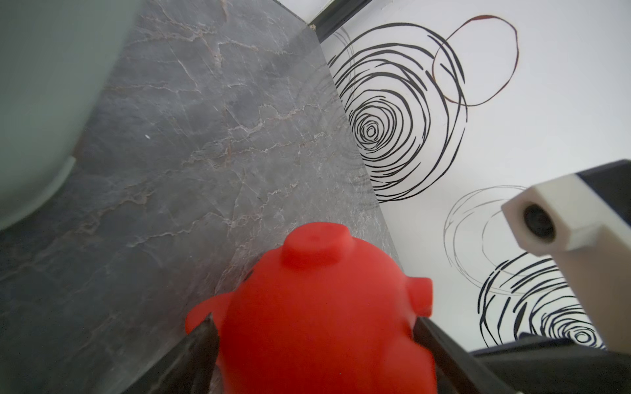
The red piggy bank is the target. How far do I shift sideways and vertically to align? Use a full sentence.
To point right at the red piggy bank, I need to shift 0 cm right and 2 cm up.
